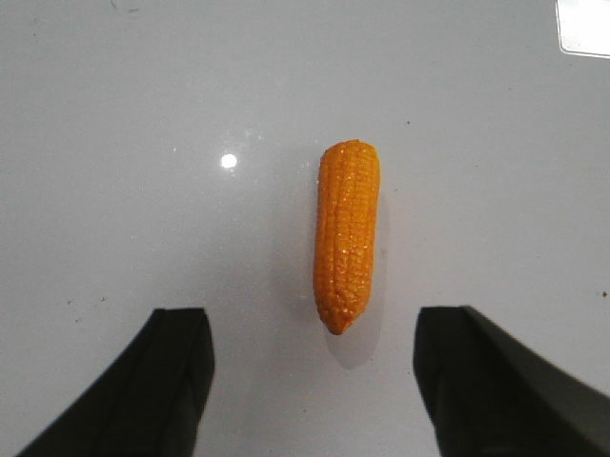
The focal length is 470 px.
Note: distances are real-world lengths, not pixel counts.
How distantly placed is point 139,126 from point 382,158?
202 mm

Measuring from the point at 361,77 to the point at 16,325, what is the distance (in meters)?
0.327

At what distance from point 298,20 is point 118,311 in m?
0.300

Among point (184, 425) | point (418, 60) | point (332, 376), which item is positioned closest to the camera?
point (184, 425)

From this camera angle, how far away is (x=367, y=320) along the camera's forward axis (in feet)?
1.057

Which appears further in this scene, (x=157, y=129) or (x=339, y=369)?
(x=157, y=129)

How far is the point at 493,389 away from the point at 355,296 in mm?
208

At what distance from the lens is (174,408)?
0.273 feet

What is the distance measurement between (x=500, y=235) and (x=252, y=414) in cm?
21.5

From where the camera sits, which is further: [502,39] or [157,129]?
[502,39]

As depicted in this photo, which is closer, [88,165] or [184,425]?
[184,425]

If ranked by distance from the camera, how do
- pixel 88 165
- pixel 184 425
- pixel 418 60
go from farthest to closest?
pixel 418 60 > pixel 88 165 > pixel 184 425

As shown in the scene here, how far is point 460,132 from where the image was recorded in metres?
0.383

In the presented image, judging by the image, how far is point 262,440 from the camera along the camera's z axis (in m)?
0.293

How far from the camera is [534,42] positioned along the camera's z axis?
1.382ft

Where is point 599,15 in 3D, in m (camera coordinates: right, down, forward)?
(0.273, -0.186, 0.433)

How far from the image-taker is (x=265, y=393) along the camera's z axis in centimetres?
30.4

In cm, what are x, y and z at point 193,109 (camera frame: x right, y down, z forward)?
(-9.2, -9.1, 39.9)

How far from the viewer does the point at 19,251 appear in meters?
0.346

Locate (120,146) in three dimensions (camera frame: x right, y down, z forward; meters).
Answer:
(-0.148, -0.058, 0.384)

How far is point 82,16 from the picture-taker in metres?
0.447

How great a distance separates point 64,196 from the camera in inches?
14.35

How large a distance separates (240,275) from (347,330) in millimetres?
85
